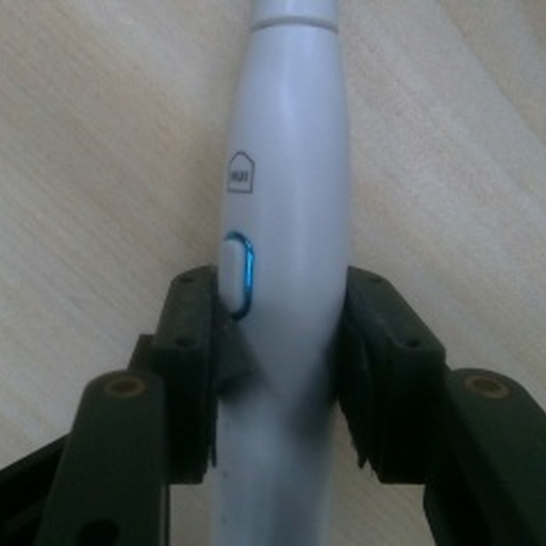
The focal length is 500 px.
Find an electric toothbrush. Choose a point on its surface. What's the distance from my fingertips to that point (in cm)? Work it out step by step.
Where the fingertips would meet: at (268, 301), depth ≈ 11.2 cm
Electric toothbrush: at (287, 228), depth ≈ 8.0 cm
Forward = object depth - fingertip depth = 8.0 - 11.2 = -3.2 cm
Right of the fingertips ≈ 0.1 cm
Down from the fingertips ≈ -1.4 cm
Total distance = √(forward² + right² + down²) = √((-3.2)² + 0.1² + (-1.4)²) = 3.5 cm
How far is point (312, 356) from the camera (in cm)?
8.4
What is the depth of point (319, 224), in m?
0.081
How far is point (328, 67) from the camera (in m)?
0.079
